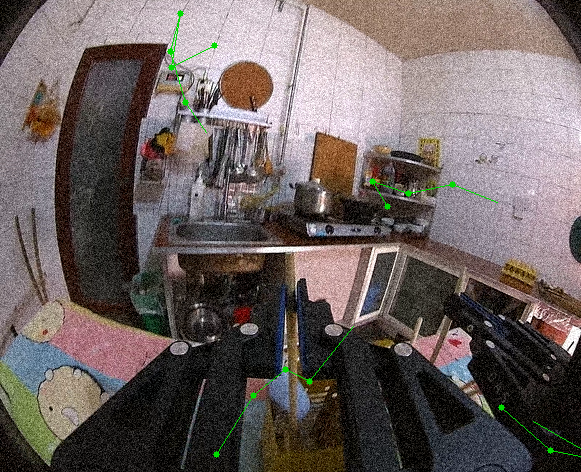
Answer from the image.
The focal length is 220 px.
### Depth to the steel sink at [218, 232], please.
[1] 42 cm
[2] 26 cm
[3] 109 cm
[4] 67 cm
3

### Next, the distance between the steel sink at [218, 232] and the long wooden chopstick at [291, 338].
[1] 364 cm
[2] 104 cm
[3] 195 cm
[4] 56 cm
2

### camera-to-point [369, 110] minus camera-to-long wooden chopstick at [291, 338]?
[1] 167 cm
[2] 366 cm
1

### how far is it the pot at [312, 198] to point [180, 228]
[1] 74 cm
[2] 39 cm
1

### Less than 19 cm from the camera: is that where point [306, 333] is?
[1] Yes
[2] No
1

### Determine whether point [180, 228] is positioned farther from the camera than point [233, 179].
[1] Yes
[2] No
2

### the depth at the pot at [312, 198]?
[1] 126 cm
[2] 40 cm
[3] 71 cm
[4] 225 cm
1

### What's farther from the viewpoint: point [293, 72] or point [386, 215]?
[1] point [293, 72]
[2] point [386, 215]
2

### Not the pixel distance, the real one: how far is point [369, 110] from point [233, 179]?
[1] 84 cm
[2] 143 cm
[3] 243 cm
2

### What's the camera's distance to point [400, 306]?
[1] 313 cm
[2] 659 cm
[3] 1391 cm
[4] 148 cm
4

